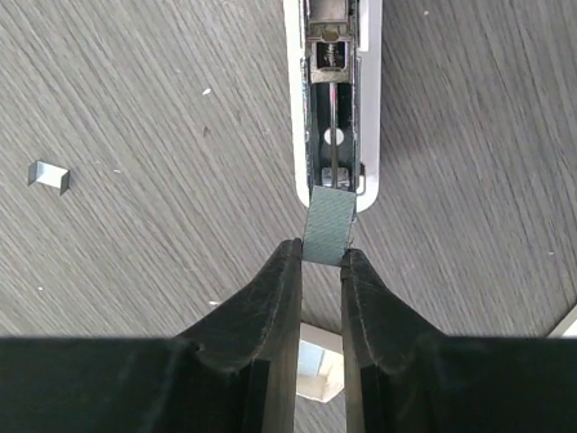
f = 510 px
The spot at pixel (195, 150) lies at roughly 19cm from the camera.
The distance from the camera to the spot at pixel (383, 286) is 11cm.
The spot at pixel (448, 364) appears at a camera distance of 3cm.
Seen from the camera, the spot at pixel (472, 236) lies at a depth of 19cm.
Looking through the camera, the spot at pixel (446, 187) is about 18cm away.
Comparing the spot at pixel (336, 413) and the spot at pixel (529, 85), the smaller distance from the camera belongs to the spot at pixel (529, 85).
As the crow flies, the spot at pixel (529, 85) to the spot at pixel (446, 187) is 5cm.
